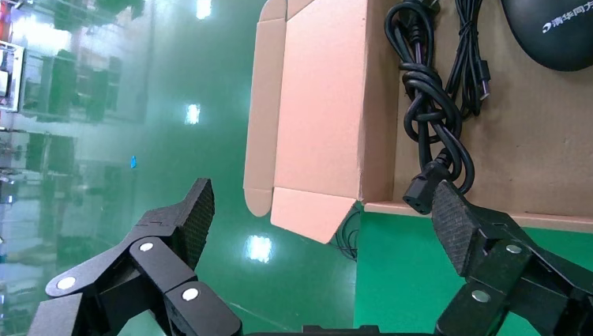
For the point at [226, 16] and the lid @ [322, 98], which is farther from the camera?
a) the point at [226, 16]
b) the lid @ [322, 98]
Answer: a
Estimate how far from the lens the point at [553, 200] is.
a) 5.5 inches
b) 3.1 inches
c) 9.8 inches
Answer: c
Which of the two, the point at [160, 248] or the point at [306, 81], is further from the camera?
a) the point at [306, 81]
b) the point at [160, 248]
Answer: a
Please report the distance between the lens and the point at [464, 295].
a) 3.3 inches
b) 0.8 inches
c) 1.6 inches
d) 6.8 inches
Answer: a
